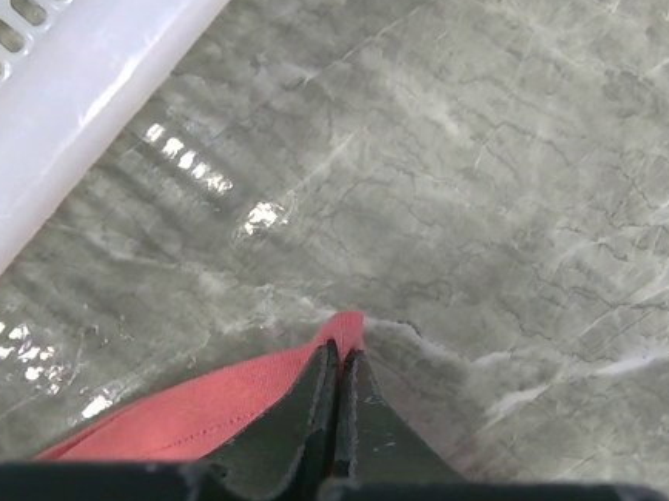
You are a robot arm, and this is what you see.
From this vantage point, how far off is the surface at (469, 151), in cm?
18.6 centimetres
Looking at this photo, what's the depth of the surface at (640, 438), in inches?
7.5 inches
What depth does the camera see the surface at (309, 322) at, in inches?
7.3 inches
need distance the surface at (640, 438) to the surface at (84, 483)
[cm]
20.0 centimetres
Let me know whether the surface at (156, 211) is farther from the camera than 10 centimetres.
Yes
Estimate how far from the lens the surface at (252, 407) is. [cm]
18.2 centimetres
